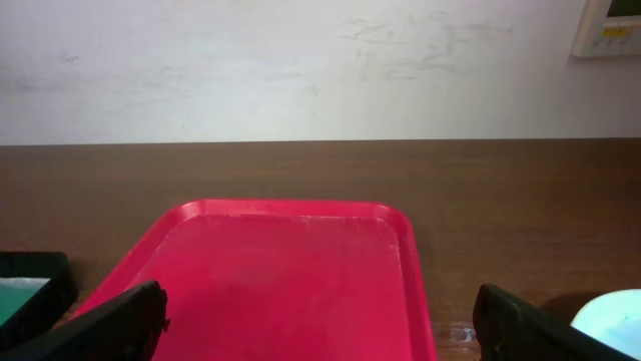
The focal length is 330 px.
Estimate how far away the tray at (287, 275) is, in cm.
31.3
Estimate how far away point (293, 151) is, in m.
0.596
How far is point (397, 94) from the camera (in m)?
0.580
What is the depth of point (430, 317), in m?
0.279
